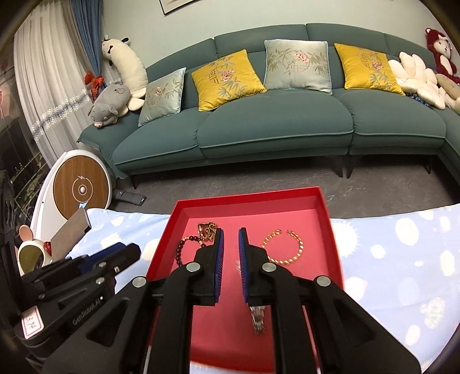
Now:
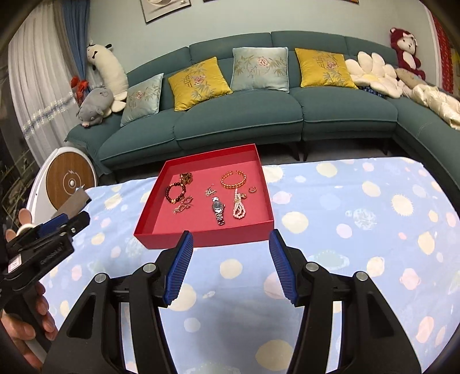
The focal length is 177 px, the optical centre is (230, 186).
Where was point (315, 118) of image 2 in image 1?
[367, 130]
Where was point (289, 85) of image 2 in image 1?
[332, 85]
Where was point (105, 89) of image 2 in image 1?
[121, 85]
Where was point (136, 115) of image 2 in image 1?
[155, 114]
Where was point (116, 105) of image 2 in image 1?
[134, 103]
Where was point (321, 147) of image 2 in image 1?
[365, 161]
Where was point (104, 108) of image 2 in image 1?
[120, 106]
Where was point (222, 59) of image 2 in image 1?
[252, 52]
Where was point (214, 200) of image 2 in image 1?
hidden
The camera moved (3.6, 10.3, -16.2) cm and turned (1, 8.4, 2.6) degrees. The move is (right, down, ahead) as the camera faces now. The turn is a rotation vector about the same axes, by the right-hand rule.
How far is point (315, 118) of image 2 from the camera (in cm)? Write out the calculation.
In image 1: (367, 130)
Lens distortion: too large to triangulate
Depth: about 77.8 cm
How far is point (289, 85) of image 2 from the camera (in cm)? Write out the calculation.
In image 1: (332, 85)
Lens distortion: too large to triangulate
Depth: about 106.1 cm
